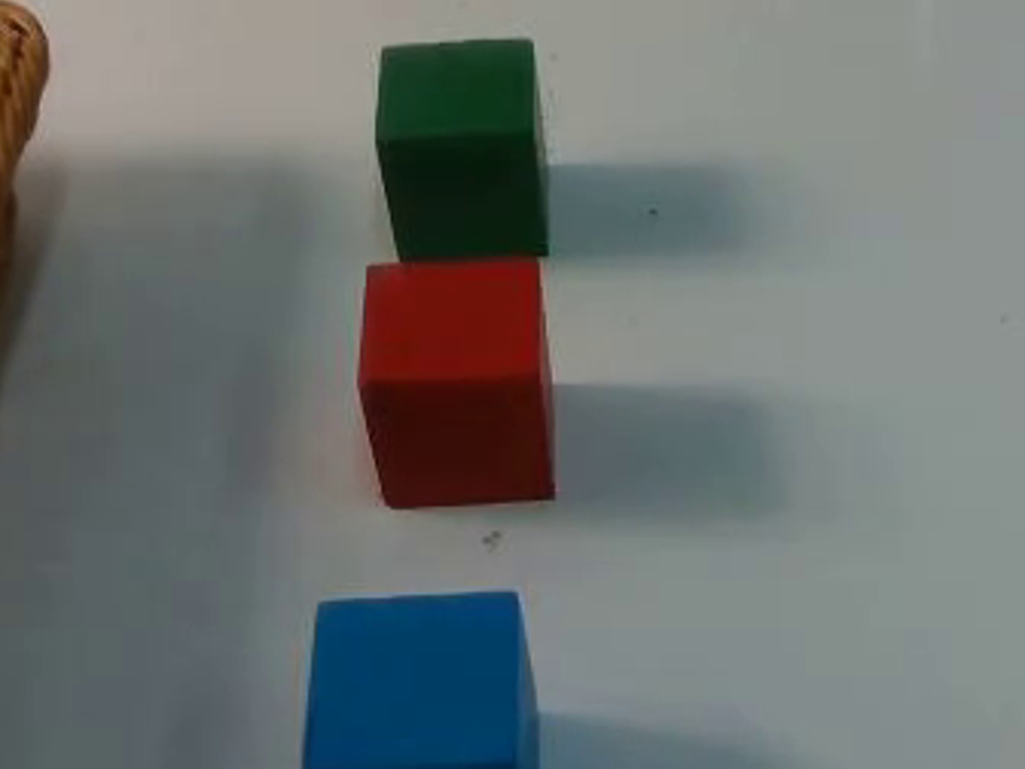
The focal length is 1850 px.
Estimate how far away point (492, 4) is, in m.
0.705
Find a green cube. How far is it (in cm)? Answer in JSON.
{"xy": [462, 141], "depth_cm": 56.6}
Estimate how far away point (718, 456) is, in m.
0.541
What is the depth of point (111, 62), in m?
0.687
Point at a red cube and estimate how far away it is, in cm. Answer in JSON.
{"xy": [462, 382], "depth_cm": 49.3}
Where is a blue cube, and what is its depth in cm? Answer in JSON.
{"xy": [422, 736], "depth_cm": 41.5}
